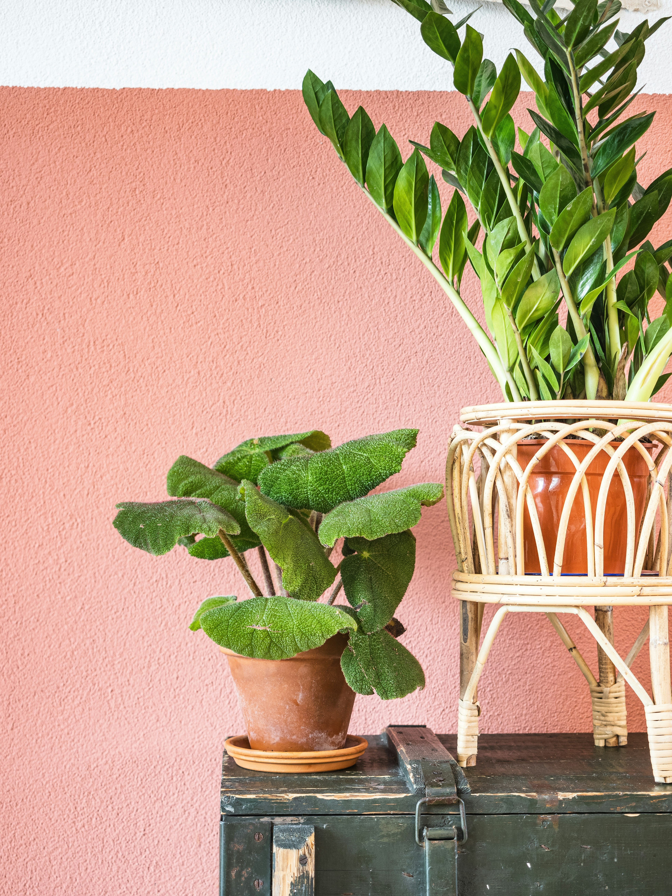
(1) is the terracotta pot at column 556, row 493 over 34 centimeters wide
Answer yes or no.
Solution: No.
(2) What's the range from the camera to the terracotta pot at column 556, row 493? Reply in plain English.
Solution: About 119.5 centimeters.
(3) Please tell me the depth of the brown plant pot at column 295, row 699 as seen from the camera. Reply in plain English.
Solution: About 119.8 centimeters from the camera.
